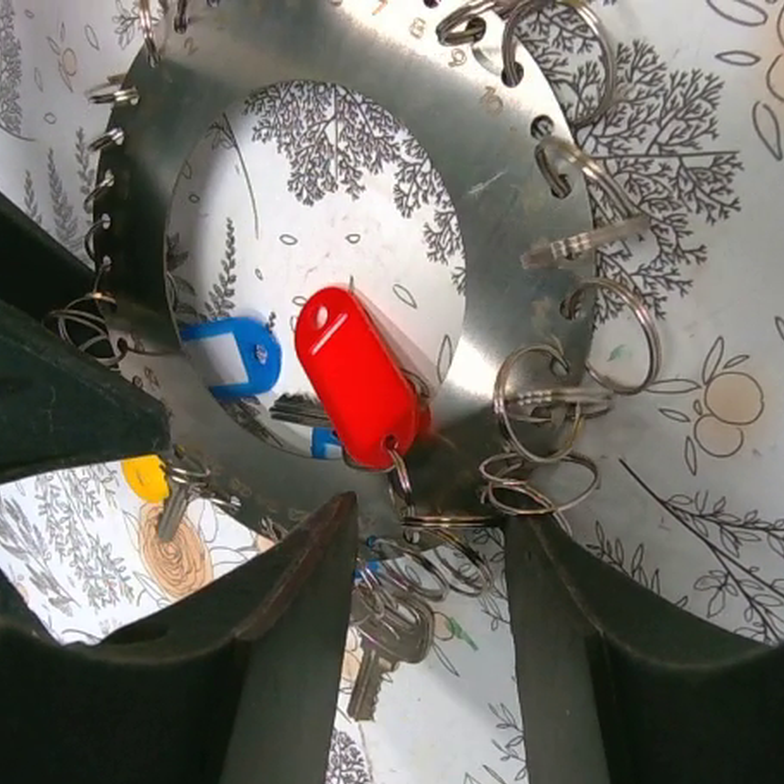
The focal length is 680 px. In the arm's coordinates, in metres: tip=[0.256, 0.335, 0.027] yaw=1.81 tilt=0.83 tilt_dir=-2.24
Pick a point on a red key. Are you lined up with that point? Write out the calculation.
Red key: at (371, 404)
Where the gripper would land, going straight down: (440, 501)
Error right in the picture ~ -0.016 m
Error up in the picture ~ 0.021 m
Picture right, in the arm's axes = (cos(yaw), sin(yaw)) = (cos(1.81), sin(1.81)) = (-0.237, 0.972)
Picture up, in the arm's axes = (-sin(yaw), cos(yaw)) = (-0.972, -0.237)
Move = error right * picture right + error up * picture up = -0.016 * (-0.237, 0.972) + 0.021 * (-0.972, -0.237) = (-0.017, -0.021) m
Target = tip + move = (0.256, 0.335) + (-0.017, -0.021) = (0.239, 0.314) m
Distance to move = sqrt((-0.017)**2 + (-0.021)**2) = 0.027 m
Lined up (within 0.02 m)? 0.027 >= 0.02, so no
